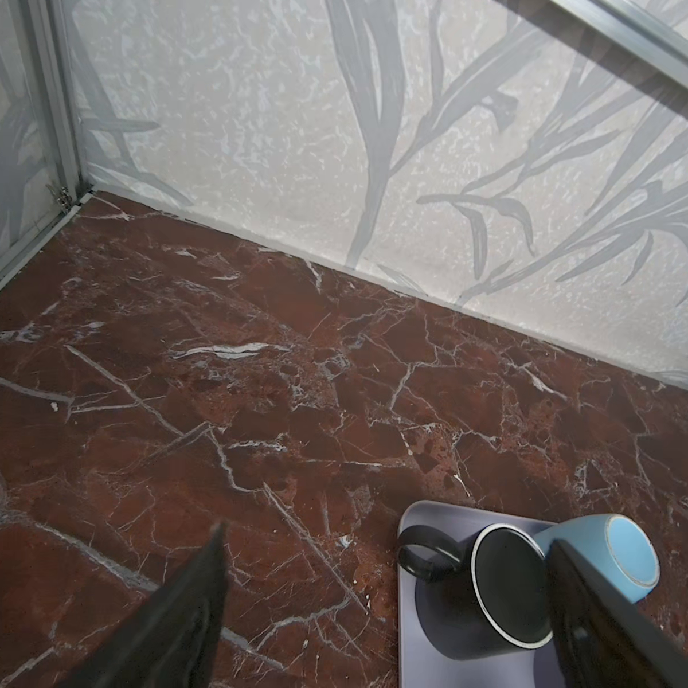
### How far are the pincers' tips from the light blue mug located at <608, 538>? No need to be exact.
0.34 m

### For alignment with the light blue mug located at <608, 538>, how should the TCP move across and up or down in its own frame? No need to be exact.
right: 0.20 m; down: 0.21 m

